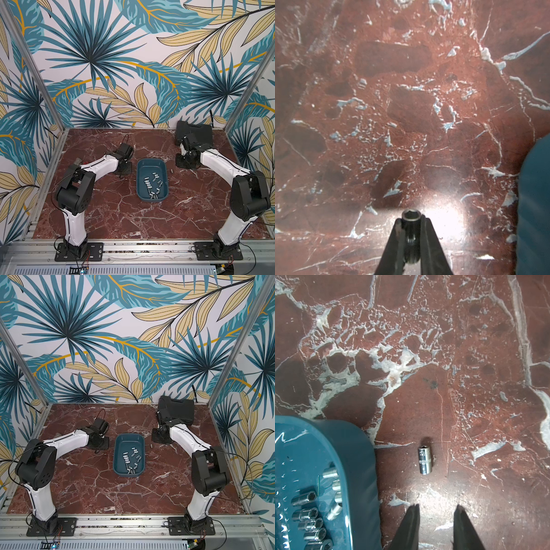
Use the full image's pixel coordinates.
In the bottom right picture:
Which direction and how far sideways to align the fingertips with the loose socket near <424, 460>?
1.1 centimetres left
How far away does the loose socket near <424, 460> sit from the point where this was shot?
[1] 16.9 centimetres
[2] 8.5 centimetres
1
